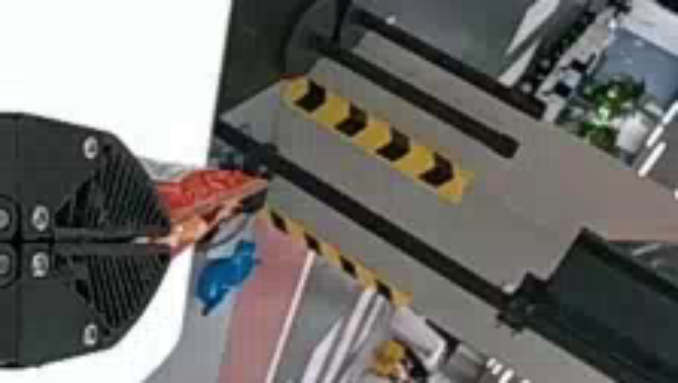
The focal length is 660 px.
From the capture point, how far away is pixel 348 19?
270.9 centimetres

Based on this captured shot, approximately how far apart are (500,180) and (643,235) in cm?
59.0

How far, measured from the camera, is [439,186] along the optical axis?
7.822ft

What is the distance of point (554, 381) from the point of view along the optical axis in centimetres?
251.7

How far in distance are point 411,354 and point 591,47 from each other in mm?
5953

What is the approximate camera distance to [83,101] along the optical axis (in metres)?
0.454

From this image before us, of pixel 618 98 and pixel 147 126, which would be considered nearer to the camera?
pixel 147 126

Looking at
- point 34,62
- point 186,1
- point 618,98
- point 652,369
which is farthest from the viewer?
point 618,98

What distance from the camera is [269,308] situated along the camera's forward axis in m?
4.080

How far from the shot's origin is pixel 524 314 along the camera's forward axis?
1517 mm

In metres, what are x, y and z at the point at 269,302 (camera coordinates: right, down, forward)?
(-0.418, 0.678, 4.000)

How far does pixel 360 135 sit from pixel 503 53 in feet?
15.024

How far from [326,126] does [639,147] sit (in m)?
12.225

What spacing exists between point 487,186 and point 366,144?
1.558 ft

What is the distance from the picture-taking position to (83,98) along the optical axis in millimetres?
453

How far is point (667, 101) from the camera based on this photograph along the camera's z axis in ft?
43.386

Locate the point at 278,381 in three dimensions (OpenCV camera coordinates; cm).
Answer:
(-50.8, 161.2, 551.4)

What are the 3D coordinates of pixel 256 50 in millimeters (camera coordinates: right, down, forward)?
(-267, -465, 2245)

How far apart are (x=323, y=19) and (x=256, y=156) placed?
90.3 centimetres

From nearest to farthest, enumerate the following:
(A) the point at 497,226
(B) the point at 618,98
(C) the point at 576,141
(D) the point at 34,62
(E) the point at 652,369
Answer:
(D) the point at 34,62, (E) the point at 652,369, (A) the point at 497,226, (C) the point at 576,141, (B) the point at 618,98

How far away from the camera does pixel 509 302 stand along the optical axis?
1.545 m

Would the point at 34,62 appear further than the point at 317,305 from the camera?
No

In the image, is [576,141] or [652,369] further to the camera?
[576,141]
